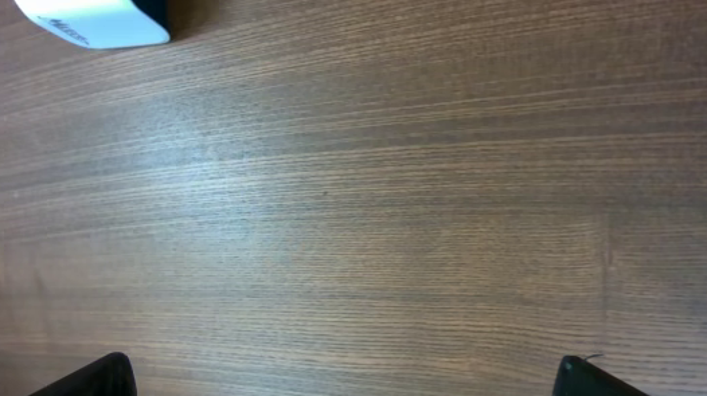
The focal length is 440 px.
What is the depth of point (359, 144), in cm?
28.6
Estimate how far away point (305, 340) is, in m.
0.310
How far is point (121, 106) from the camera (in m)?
0.342
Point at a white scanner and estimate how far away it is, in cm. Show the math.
Position in the image: (101, 11)
Edges: (23, 12), (165, 12)
Size in pixels = 165 − 23 = 142 px
True size ≈ 9.3 cm
Distance from the camera = focal length × true size ÷ size in pixels = 440 × 9.3 ÷ 142 = 28.8 cm
